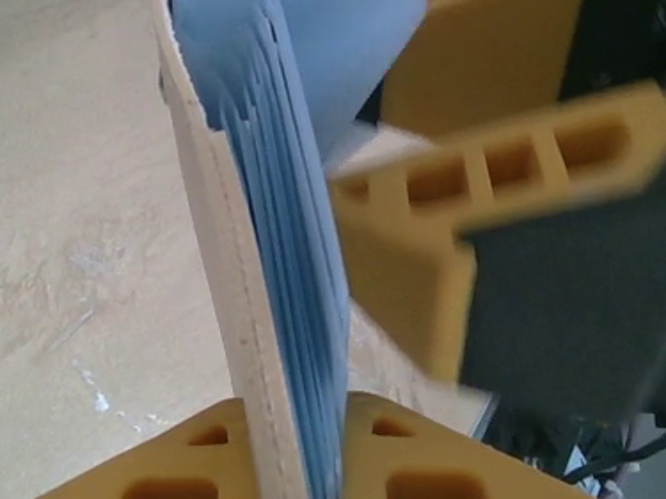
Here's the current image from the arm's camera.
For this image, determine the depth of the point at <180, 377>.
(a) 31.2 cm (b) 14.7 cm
(a)
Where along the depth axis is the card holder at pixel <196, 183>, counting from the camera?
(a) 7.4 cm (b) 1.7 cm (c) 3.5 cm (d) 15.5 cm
(a)
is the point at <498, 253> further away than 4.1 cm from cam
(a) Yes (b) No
(a)
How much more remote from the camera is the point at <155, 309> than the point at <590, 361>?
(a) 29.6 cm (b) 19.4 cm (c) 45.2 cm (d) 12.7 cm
(b)
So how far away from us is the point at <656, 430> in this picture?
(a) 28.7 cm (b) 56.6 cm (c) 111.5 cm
(b)
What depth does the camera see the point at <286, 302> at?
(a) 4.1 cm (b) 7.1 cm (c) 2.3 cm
(b)
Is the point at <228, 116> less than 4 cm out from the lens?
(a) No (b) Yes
(a)
